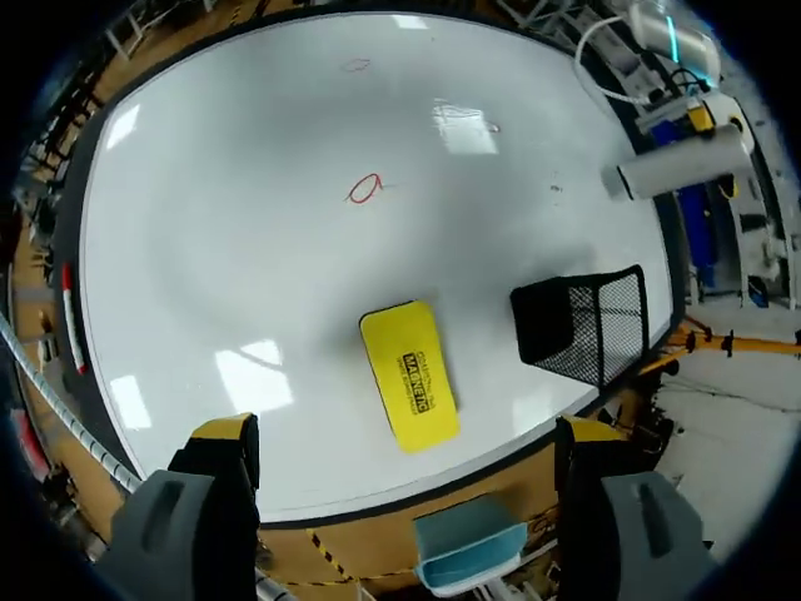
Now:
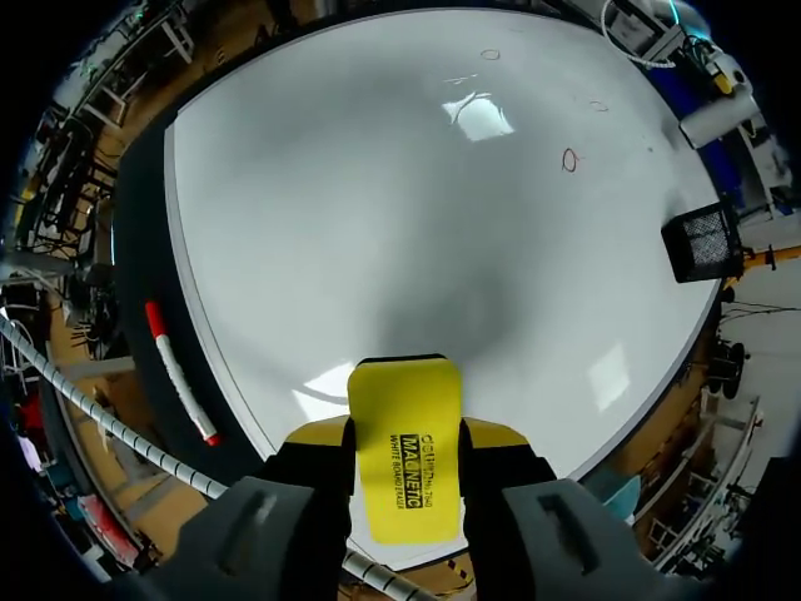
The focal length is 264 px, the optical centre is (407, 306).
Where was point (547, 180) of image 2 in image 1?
[312, 212]
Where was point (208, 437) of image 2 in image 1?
[79, 368]
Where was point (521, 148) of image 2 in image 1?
[301, 174]
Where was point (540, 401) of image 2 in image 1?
hidden
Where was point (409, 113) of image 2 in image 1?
[222, 139]
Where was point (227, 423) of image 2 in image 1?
[89, 362]
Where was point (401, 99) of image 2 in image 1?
[225, 124]
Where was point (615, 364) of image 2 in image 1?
[354, 430]
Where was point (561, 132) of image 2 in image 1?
[378, 152]
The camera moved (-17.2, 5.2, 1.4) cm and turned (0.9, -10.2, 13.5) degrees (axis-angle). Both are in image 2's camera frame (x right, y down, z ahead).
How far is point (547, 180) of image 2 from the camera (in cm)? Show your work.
Match in image 1: (312, 212)
Lens distortion: too large to triangulate
Estimated depth ≈ 18.2 cm
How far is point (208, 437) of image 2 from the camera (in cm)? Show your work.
Match in image 1: (79, 368)
Lens distortion: too large to triangulate
Estimated depth ≈ 15.6 cm
